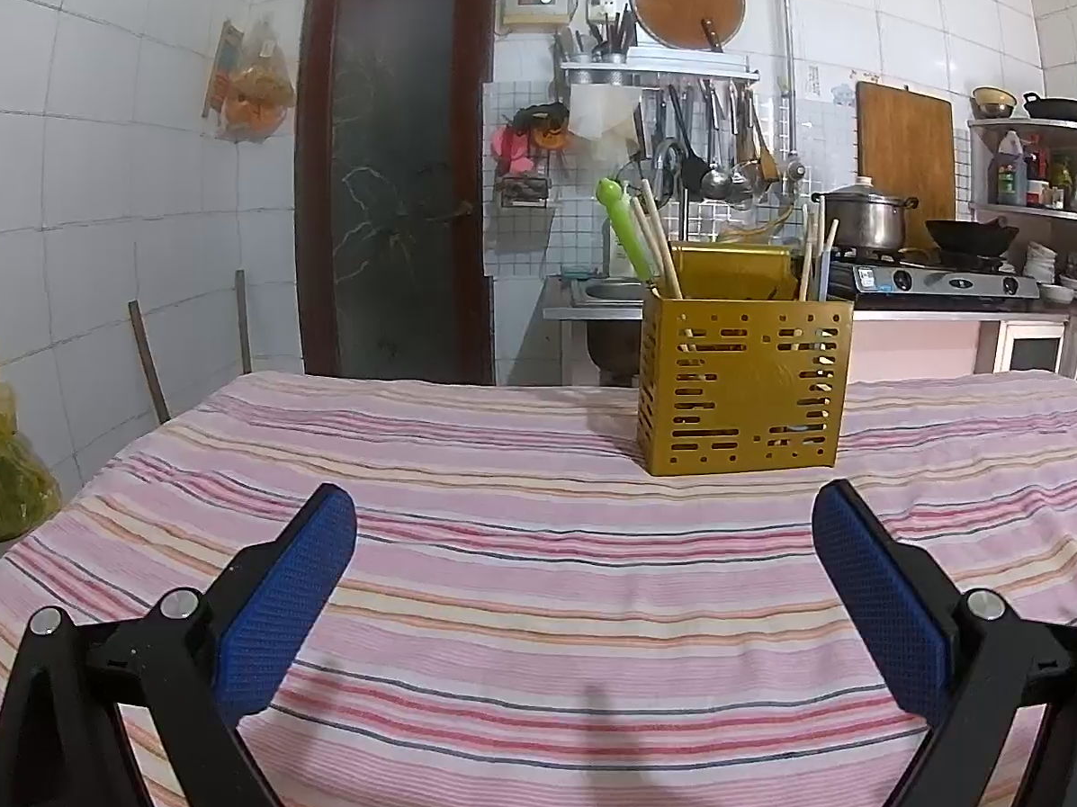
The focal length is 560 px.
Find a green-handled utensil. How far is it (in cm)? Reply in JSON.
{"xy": [608, 192], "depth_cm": 39.4}
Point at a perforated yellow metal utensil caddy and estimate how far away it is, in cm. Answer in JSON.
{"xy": [743, 382], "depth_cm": 38.5}
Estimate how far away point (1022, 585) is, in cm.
21.4
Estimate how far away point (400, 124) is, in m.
1.59
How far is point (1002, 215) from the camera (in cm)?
163.5
